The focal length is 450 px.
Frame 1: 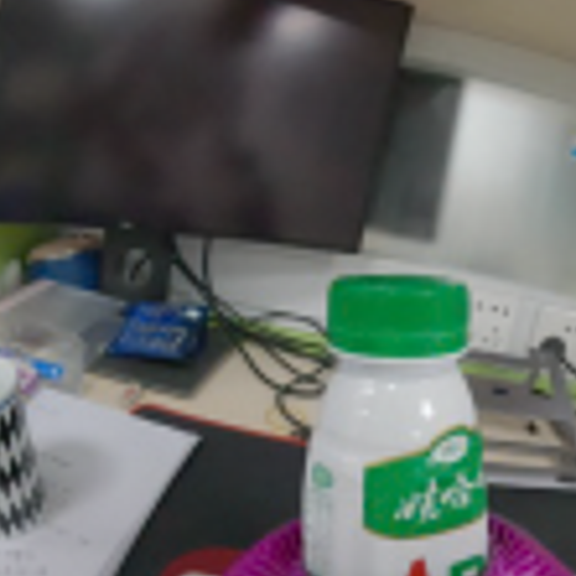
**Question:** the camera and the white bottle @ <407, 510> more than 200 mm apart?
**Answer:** No.

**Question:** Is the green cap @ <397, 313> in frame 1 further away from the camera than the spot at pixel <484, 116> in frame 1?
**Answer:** No.

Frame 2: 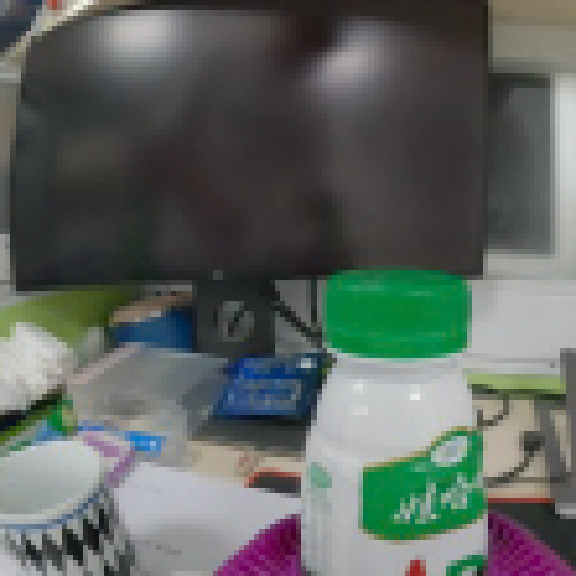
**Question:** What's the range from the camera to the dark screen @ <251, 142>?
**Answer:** Roughly 451 mm.

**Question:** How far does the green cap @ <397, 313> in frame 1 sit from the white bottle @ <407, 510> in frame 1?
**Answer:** Roughly 44 mm.

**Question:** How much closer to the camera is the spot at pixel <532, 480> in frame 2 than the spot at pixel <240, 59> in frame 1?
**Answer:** 147 mm.

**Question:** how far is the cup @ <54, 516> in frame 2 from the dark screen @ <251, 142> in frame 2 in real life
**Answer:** Roughly 384 mm.

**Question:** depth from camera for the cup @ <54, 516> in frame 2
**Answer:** Roughly 161 mm.

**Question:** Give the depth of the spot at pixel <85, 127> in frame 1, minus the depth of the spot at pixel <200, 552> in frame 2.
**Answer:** 205 mm.

